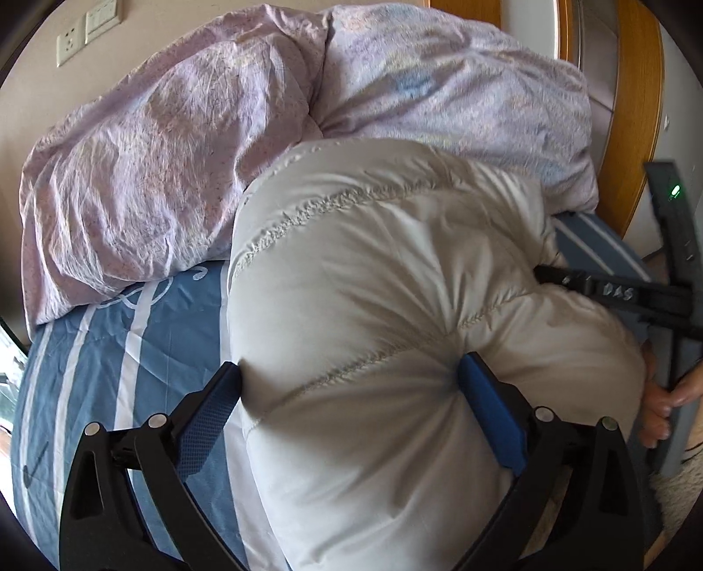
- What is the depth separation between the surface at (368,418) and the rumpled lilac floral duvet at (154,176), the farther of the two, in millimetres? Roughly is fine. Don't use digits.
- One hundred thirty-five millimetres.
- How far from the rumpled lilac floral duvet at (154,176) is the surface at (447,208), in millimetres? Roughly is fine. Don't use digits.
- Two hundred ninety-six millimetres.
- Give the depth of the surface at (390,92) relative to the camera. Report lengths in millimetres. Roughly is fine. Don't use digits.
- Two hundred eighty-eight millimetres.
- How much further from the camera does the surface at (198,214) appear to be than the surface at (408,479), in millimetres? Roughly is fine. Don't use digits.
- One hundred eighty millimetres.
- Work out how far the surface at (268,211) is from the camera's viewpoint. Report lengths in millimetres. Roughly is fine. Don't use digits.
- One hundred fifty-two millimetres.
- What's the distance to the surface at (447,208) from the camera position, in millimetres? Roughly is fine. Don't use digits.
- One hundred thirty-nine millimetres.
